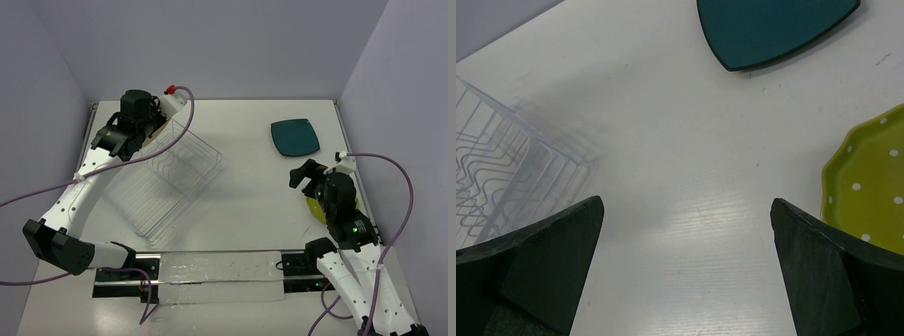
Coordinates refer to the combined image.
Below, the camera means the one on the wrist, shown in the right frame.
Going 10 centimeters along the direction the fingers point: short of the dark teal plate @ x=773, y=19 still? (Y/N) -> Y
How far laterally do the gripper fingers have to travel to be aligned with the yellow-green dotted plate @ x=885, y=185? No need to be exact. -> 19 centimeters right.
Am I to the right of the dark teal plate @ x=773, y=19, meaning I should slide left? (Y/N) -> N
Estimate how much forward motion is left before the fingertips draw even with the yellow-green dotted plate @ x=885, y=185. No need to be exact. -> About 9 centimeters.
